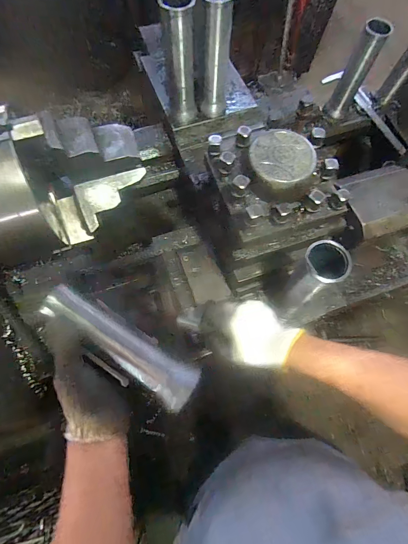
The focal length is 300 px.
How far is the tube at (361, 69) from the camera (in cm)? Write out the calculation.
Edges: (383, 19), (332, 119)
True span ≈ 23.9 cm
Span in pixels = √((383 - 332)² + (119 - 19)²) = 112 px
Distance from the camera = focal length × true span / span in pixels = 300 × 23.9 / 112 = 64.0 cm
